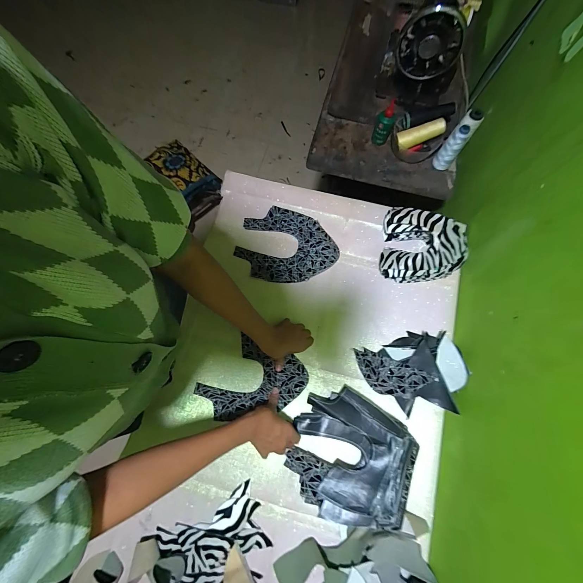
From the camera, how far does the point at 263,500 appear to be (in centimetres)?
52.1

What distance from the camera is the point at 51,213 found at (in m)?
0.176

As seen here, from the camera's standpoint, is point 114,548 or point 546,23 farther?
point 546,23

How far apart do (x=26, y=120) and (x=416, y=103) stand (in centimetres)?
89.5

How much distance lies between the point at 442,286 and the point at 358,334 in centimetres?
23.3

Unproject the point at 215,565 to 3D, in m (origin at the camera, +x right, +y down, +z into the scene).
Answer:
(-0.136, 0.492, 0.488)

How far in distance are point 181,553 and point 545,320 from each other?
71.4 cm

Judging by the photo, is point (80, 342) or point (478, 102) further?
point (478, 102)

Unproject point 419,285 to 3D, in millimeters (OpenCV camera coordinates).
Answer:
(301, -14, 639)

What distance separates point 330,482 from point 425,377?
26.8cm

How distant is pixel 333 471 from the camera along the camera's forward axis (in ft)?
1.645

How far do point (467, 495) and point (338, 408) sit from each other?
9.52 inches

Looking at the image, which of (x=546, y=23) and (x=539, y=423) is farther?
(x=546, y=23)

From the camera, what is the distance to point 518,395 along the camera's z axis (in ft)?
1.327

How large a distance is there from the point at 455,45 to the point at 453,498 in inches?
36.78

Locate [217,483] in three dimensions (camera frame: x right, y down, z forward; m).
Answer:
(-0.145, 0.375, 0.531)

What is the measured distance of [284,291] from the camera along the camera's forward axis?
62.9 cm

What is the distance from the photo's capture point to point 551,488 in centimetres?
35.4

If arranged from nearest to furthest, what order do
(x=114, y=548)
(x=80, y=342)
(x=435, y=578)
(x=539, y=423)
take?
(x=80, y=342) → (x=539, y=423) → (x=435, y=578) → (x=114, y=548)

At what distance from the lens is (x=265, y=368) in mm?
584

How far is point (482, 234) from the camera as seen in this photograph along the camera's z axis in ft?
2.020

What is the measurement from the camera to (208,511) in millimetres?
515

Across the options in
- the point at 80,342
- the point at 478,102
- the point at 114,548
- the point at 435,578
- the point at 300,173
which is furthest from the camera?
the point at 300,173
